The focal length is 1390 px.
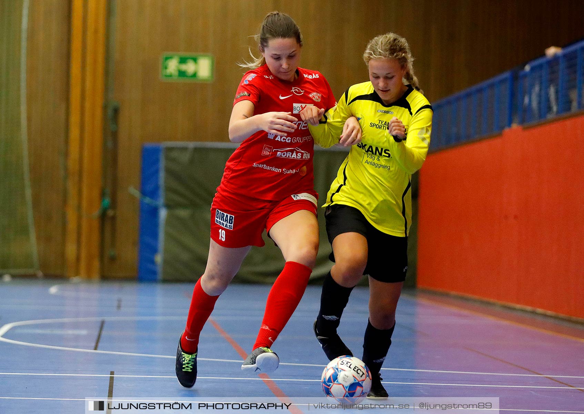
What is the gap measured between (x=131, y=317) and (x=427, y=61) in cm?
1331

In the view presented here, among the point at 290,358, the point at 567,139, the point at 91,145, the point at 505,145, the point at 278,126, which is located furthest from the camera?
the point at 91,145

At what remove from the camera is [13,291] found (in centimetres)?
1872

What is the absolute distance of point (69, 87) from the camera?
24.2m

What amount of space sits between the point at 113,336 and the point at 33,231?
1347cm

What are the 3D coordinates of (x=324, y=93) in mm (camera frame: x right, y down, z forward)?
(155, -548, 6699)

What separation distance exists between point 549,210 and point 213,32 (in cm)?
1083

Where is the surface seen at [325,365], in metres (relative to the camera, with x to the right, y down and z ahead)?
(0.21, 0.97, 8.54)

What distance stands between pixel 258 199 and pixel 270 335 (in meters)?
0.98

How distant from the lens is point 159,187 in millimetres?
23719

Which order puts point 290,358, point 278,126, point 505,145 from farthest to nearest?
1. point 505,145
2. point 290,358
3. point 278,126

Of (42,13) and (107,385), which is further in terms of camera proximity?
(42,13)

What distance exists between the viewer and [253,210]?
621 cm

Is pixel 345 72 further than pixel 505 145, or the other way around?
pixel 345 72

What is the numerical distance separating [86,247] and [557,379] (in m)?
16.6

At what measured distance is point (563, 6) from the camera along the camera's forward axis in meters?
25.6

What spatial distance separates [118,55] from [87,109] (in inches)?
44.9

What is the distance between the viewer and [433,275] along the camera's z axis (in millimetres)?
22203

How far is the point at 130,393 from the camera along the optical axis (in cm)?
635

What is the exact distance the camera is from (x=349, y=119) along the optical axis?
6.10m

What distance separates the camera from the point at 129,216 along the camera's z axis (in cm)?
2425

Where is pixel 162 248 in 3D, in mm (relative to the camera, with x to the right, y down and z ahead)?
(-2171, 704, 23359)

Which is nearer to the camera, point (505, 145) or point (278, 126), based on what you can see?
point (278, 126)
